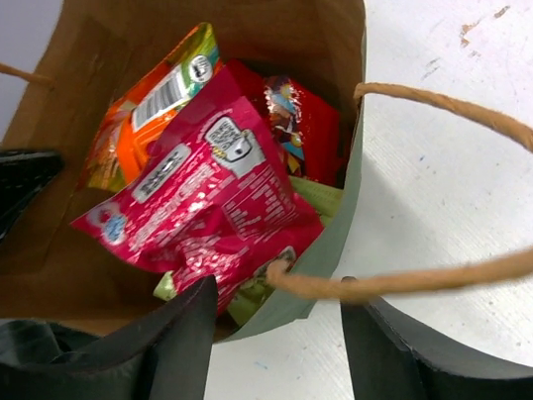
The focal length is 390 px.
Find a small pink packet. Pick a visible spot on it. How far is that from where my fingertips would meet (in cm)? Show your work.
Where the fingertips would meet: pixel (277, 285), depth ≈ 14.9 cm
Small pink packet: pixel (212, 207), depth ≈ 16.7 cm
Forward = object depth − fingertip depth = 16.7 − 14.9 = 1.8 cm
Right of the fingertips ≈ -2.8 cm
Down from the fingertips ≈ -3.1 cm
Total distance = √(forward² + right² + down²) = √(1.8² + (-2.8)² + (-3.1)²) = 4.5 cm
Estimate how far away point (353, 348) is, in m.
0.118
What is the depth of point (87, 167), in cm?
22.4
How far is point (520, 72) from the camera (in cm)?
35.5
